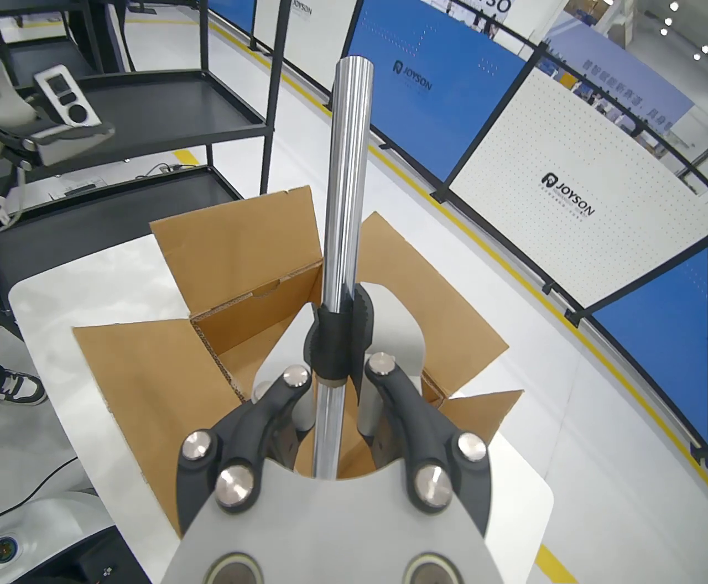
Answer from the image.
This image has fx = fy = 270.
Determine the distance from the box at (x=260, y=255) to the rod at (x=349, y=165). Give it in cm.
29.6 cm

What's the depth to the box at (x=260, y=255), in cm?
37.4 cm

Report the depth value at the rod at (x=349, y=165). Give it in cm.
10.3 cm

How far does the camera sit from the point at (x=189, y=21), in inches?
101.2 in

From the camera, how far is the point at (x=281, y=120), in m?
2.078 m

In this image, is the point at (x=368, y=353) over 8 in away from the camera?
no

